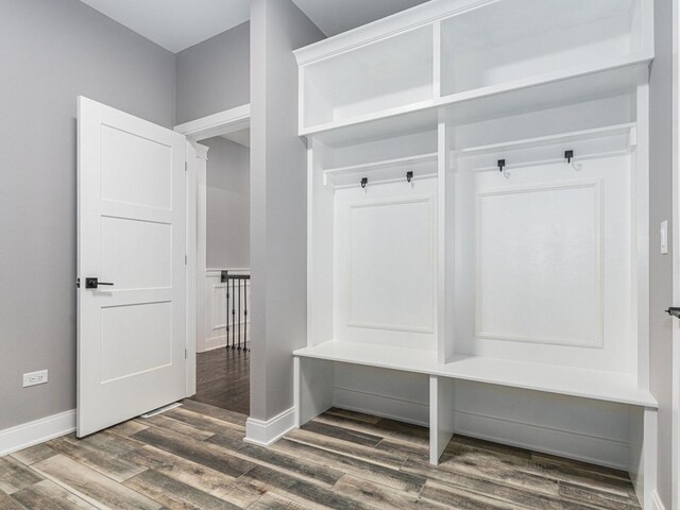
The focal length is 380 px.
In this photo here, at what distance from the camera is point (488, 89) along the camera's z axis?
2.02m

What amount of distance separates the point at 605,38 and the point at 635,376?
1807 mm

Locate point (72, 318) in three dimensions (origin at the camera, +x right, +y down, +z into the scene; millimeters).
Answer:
(-1776, 420, 2492)

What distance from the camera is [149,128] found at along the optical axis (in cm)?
277

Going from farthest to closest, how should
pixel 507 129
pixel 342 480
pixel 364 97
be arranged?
pixel 364 97
pixel 507 129
pixel 342 480

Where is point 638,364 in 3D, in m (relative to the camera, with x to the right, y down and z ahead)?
(1.40, 0.52, 1.76)

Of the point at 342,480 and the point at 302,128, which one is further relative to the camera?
the point at 302,128

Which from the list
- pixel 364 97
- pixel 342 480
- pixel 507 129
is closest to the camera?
pixel 342 480

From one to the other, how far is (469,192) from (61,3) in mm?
2914

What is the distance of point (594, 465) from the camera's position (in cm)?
201

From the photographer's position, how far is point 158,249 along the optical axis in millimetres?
2826

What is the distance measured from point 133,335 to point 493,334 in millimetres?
2425

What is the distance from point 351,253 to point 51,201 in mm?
1991

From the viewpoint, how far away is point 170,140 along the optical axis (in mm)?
2934

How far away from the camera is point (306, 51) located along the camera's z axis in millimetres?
2562

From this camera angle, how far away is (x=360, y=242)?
279cm

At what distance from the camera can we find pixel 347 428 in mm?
2496

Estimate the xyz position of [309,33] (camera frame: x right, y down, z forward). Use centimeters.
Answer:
(-22, -164, 277)

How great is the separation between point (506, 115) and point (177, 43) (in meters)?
2.60

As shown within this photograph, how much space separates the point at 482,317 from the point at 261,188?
63.0 inches

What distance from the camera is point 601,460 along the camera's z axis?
2010 mm

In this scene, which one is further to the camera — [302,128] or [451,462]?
[302,128]
